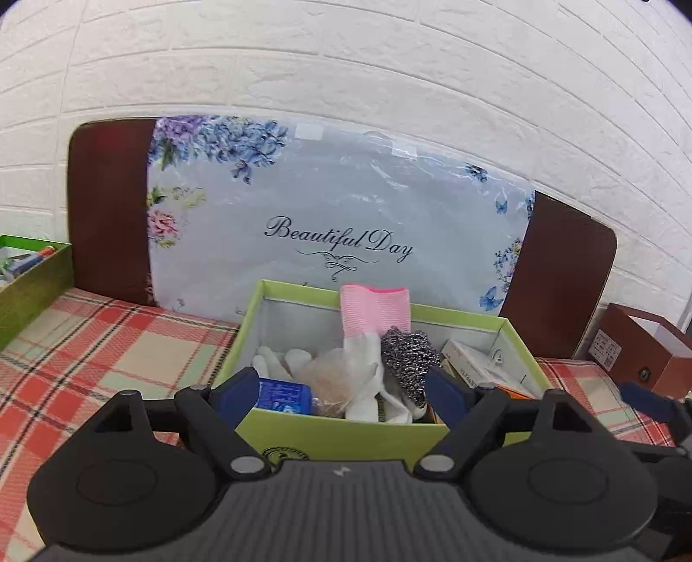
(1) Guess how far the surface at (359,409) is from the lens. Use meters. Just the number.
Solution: 0.229
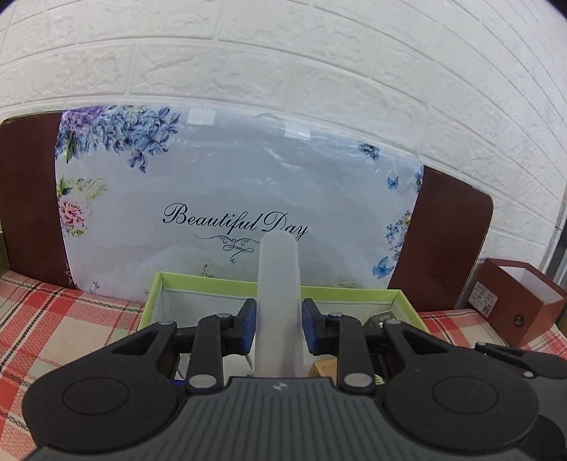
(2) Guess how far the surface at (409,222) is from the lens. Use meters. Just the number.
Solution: 0.347
